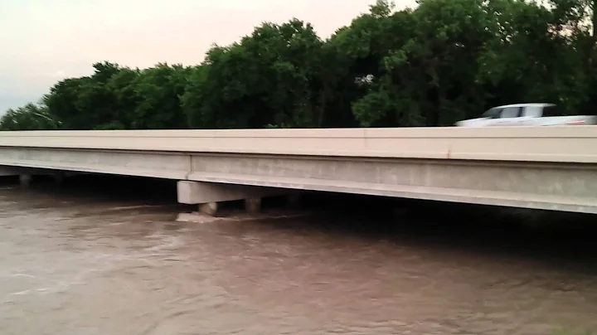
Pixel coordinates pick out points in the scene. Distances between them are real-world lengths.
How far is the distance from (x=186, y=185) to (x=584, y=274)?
1147cm

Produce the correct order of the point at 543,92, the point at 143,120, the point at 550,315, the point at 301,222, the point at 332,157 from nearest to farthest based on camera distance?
the point at 550,315 → the point at 332,157 → the point at 301,222 → the point at 543,92 → the point at 143,120

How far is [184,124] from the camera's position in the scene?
47.5m

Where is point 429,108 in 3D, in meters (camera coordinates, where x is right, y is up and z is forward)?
(7.21, 3.25, 32.59)

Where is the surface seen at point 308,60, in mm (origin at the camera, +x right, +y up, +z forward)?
(609, 6314, 34938)

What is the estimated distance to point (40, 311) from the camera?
945cm

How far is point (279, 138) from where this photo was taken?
15750 mm

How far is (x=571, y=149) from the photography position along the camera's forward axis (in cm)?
1027

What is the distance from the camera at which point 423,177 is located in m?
12.7

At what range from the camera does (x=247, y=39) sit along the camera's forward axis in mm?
36000

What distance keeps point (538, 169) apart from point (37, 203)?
20.7 metres

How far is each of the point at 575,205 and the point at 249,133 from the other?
29.3 ft

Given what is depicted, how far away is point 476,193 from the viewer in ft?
38.8

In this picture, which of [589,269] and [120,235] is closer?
[589,269]

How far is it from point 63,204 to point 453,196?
1783cm

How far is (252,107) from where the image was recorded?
38375 millimetres

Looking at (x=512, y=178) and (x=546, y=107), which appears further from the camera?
(x=546, y=107)

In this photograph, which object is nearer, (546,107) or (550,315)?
(550,315)

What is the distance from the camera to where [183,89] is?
152 ft

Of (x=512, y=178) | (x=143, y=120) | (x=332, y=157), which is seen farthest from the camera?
(x=143, y=120)

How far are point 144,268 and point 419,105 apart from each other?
2250cm

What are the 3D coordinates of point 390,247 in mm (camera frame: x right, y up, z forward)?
(2248, -1963, 14578)

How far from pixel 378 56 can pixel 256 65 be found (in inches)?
284
